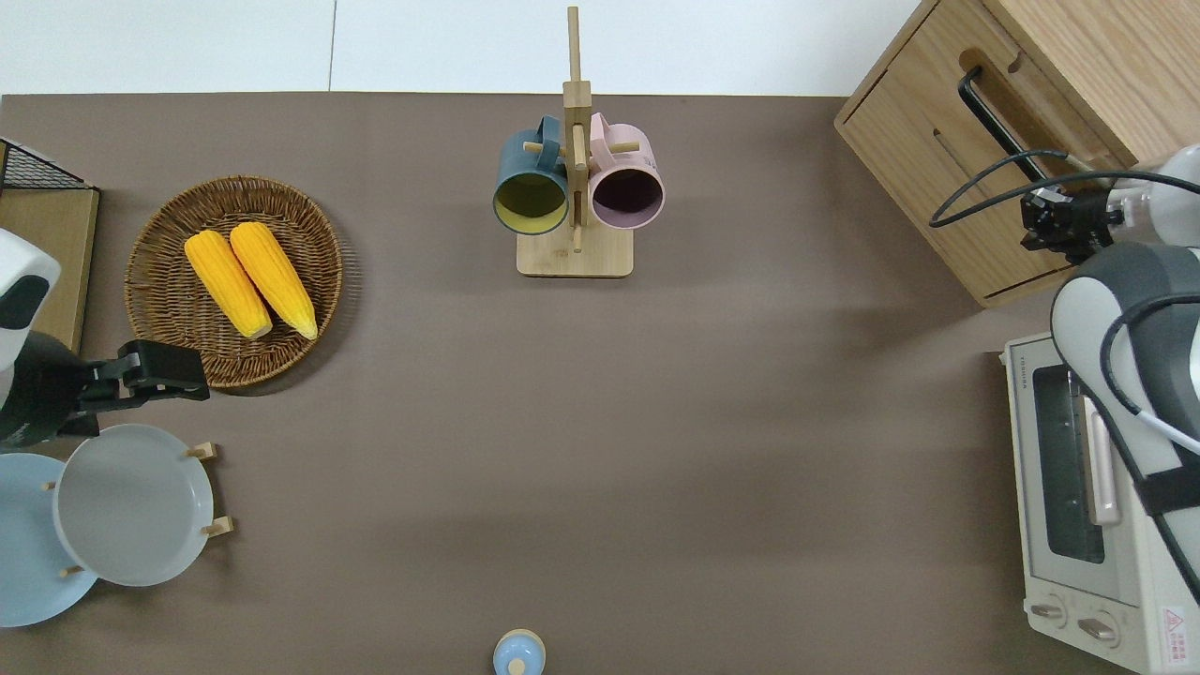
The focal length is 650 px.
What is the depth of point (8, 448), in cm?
39.2
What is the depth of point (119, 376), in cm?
43.0
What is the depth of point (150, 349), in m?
0.43
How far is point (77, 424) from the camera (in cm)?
50.1
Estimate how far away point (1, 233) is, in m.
0.35
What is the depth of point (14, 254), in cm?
34.4
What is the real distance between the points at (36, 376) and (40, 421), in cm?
2.9
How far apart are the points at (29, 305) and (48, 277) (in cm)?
1.7
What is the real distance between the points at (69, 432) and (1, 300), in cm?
20.1
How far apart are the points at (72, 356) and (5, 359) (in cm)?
6.6
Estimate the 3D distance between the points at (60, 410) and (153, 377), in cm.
5.1
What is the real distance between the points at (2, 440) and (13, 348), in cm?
6.7
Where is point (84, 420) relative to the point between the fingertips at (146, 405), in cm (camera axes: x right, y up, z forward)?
-4.1, -1.1, -1.1
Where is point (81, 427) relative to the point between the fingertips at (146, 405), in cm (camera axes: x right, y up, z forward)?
-3.8, -1.6, -1.8
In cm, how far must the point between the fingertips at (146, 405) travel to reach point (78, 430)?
4.7
